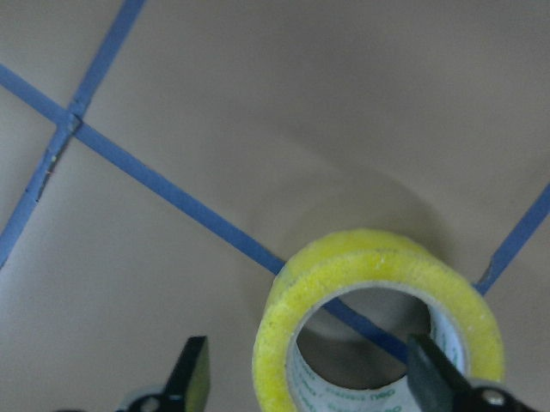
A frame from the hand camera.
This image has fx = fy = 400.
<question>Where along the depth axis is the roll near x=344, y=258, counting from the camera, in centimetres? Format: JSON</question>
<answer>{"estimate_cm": 17}</answer>
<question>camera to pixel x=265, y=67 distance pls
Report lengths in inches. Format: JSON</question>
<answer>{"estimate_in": 8}</answer>
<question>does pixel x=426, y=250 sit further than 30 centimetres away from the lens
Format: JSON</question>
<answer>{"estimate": false}</answer>
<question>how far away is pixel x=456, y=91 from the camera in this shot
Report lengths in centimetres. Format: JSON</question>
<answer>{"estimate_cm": 21}</answer>
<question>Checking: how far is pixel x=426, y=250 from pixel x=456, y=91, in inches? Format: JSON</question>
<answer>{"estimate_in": 3}</answer>
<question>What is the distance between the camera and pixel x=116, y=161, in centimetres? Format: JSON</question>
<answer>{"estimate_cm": 22}</answer>
